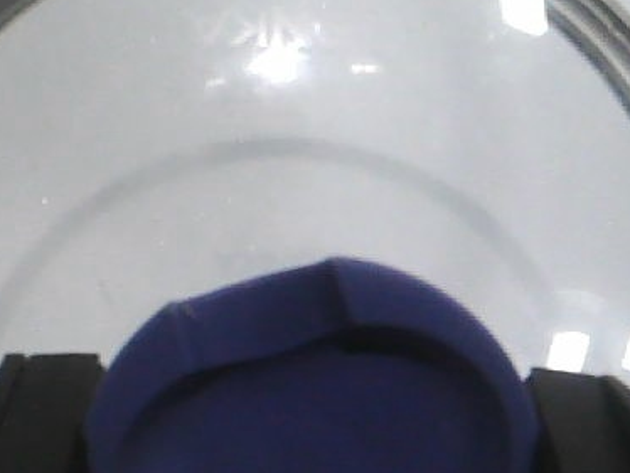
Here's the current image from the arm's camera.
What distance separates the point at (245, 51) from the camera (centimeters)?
Approx. 21.6 centimeters
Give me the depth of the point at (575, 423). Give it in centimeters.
Approx. 9.8 centimeters
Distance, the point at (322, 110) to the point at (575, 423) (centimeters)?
Approx. 13.6 centimeters
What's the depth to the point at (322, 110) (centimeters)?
Approx. 21.8 centimeters
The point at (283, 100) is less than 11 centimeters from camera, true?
No
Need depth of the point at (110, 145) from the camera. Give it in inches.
Approx. 8.5 inches
